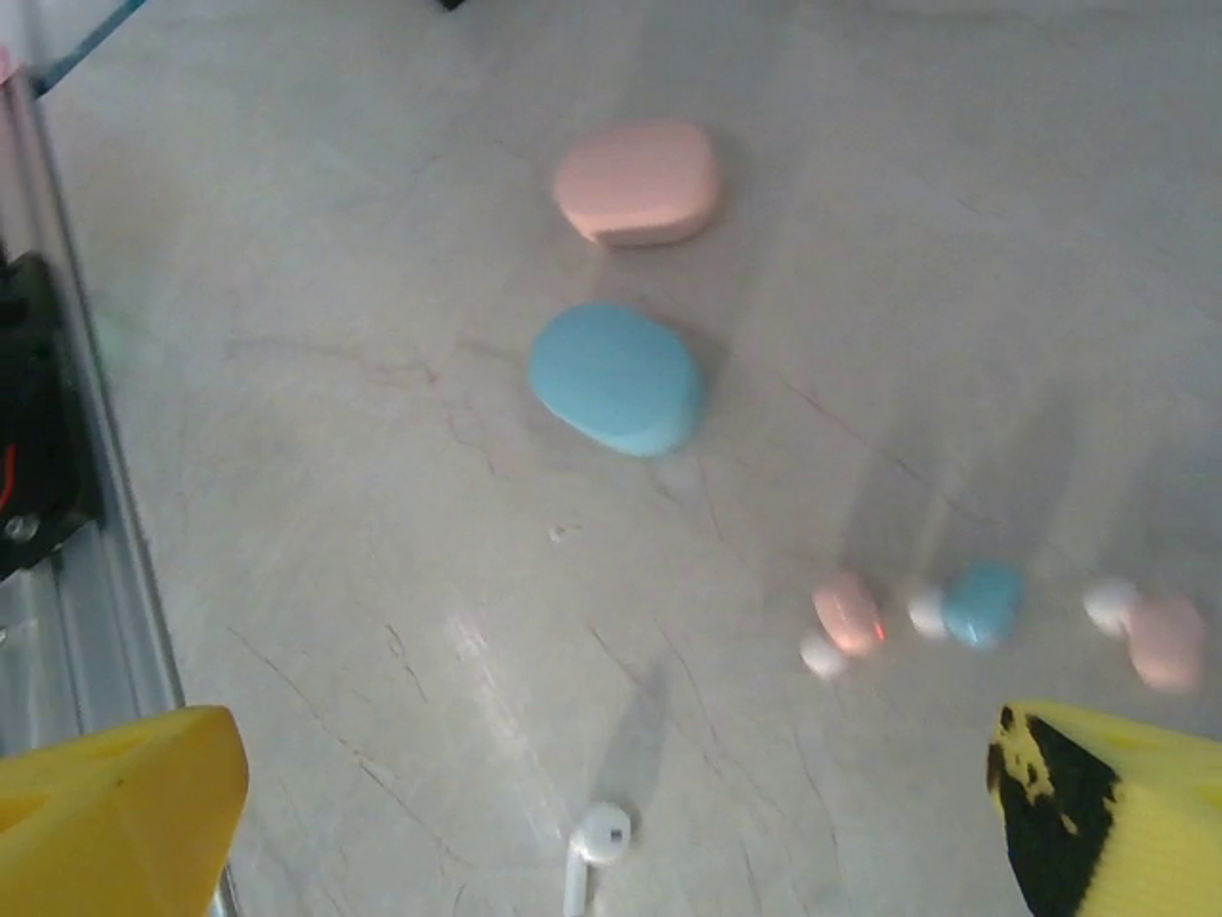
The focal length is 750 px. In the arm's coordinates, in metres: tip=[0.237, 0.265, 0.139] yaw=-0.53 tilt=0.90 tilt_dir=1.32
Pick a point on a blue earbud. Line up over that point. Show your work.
Blue earbud: at (984, 602)
Going straight down, the gripper lands at: (767, 760)
Error right in the image ≈ 0.060 m
Error up in the image ≈ 0.035 m
Image right, in the arm's axes = (cos(yaw), sin(yaw)) = (cos(-0.53), sin(-0.53)) = (0.863, -0.506)
Image up, in the arm's axes = (-sin(yaw), cos(yaw)) = (0.506, 0.863)
Move = error right × image right + error up × image up = 0.060 × (0.863, -0.506) + 0.035 × (0.506, 0.863) = (0.069, 0.000) m
Target = tip + move = (0.237, 0.265) + (0.069, 0.000) = (0.306, 0.265) m
Distance to move = √(0.069² + 0.000²) = 0.069 m
Lined up before the move (within 0.02 m)? 0.069 ≥ 0.02, so no
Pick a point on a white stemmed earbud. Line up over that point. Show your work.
White stemmed earbud: at (596, 841)
Going straight down, the gripper lands at: (767, 760)
Error right in the image ≈ -0.050 m
Error up in the image ≈ -0.021 m
Image right, in the arm's axes = (cos(yaw), sin(yaw)) = (cos(-0.53), sin(-0.53)) = (0.863, -0.506)
Image up, in the arm's axes = (-sin(yaw), cos(yaw)) = (0.506, 0.863)
Move = error right × image right + error up × image up = -0.050 × (0.863, -0.506) + (-0.021) × (0.506, 0.863) = (-0.054, 0.007) m
Target = tip + move = (0.237, 0.265) + (-0.054, 0.007) = (0.183, 0.272) m
Distance to move = √((-0.054)² + 0.007²) = 0.054 m
Lined up before the move (within 0.02 m)? 0.054 ≥ 0.02, so no
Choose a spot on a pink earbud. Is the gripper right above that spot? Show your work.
Pink earbud: at (844, 616)
Going straight down, the gripper lands at: (767, 760)
Error right in the image ≈ 0.025 m
Error up in the image ≈ 0.034 m
Image right, in the arm's axes = (cos(yaw), sin(yaw)) = (cos(-0.53), sin(-0.53)) = (0.863, -0.506)
Image up, in the arm's axes = (-sin(yaw), cos(yaw)) = (0.506, 0.863)
Move = error right × image right + error up × image up = 0.025 × (0.863, -0.506) + 0.034 × (0.506, 0.863) = (0.039, 0.017) m
Target = tip + move = (0.237, 0.265) + (0.039, 0.017) = (0.276, 0.282) m
Distance to move = √(0.039² + 0.017²) = 0.043 m
Lined up (within 0.02 m)? 0.043 ≥ 0.02, so no
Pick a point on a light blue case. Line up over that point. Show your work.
Light blue case: at (615, 377)
Going straight down, the gripper lands at: (767, 760)
Error right in the image ≈ -0.033 m
Error up in the image ≈ 0.112 m
Image right, in the arm's axes = (cos(yaw), sin(yaw)) = (cos(-0.53), sin(-0.53)) = (0.863, -0.506)
Image up, in the arm's axes = (-sin(yaw), cos(yaw)) = (0.506, 0.863)
Move = error right × image right + error up × image up = -0.033 × (0.863, -0.506) + 0.112 × (0.506, 0.863) = (0.028, 0.113) m
Target = tip + move = (0.237, 0.265) + (0.028, 0.113) = (0.265, 0.378) m
Distance to move = √(0.028² + 0.113²) = 0.116 m
Lined up before the move (within 0.02 m)? 0.116 ≥ 0.02, so no
